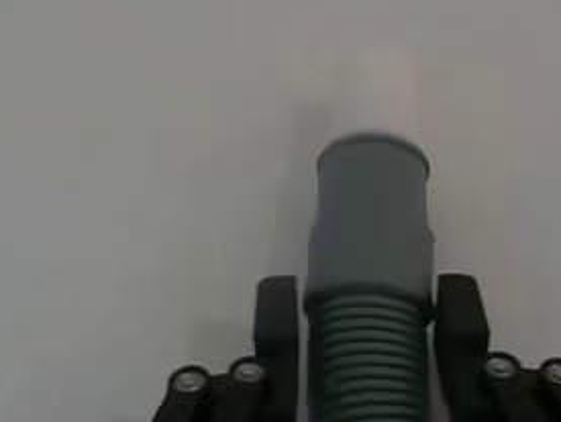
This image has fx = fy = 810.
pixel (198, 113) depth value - 204 mm
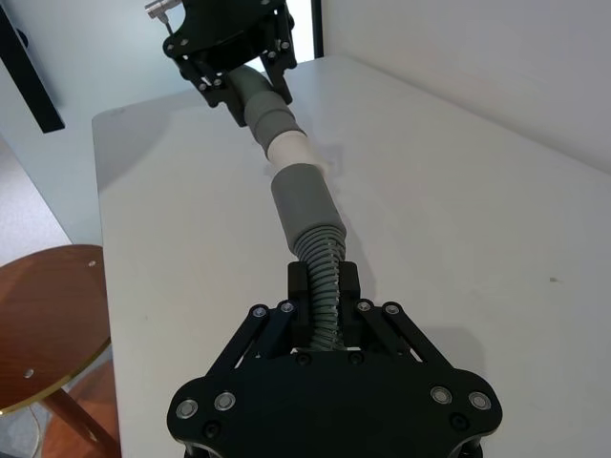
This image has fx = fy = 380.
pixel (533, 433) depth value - 230 mm
